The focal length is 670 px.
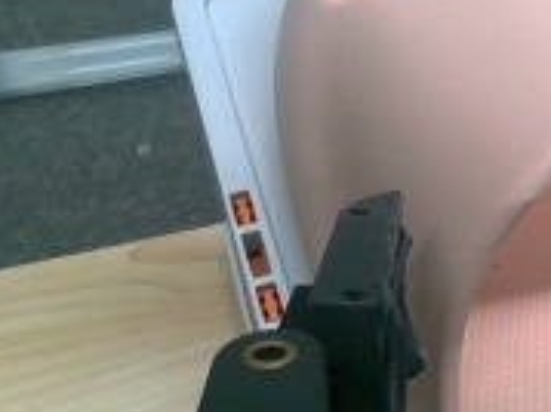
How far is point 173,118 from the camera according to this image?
1.182 m

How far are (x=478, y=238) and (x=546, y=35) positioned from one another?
54 mm

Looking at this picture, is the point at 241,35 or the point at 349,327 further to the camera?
the point at 241,35

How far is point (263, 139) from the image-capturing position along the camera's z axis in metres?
0.197

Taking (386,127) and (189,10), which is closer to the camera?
(386,127)

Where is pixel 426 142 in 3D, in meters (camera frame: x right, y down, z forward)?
(0.028, -0.012, 0.124)

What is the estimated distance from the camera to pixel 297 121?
0.181 meters

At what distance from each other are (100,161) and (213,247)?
82.4cm

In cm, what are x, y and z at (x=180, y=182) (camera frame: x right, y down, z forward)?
(-14.4, -3.5, 112.4)

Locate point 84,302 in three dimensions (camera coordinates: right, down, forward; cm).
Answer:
(-9.0, 4.8, 34.9)

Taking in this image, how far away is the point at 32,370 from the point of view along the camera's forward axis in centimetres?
33.5

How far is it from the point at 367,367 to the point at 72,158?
1.123 metres

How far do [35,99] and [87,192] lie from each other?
7.79 inches

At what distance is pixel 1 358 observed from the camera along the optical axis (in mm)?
338

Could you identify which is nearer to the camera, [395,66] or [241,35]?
[395,66]

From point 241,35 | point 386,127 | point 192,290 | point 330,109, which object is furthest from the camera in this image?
point 192,290

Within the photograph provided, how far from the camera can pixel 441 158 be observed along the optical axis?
0.383 ft

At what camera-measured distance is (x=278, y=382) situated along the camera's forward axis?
6.9cm

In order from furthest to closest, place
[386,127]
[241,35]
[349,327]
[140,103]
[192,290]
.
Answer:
[140,103] > [192,290] > [241,35] > [386,127] > [349,327]

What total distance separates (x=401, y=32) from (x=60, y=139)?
3.539ft

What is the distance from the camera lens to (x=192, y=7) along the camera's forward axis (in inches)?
8.64

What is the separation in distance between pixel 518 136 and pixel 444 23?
0.166ft

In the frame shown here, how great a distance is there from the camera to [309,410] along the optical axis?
0.064 metres
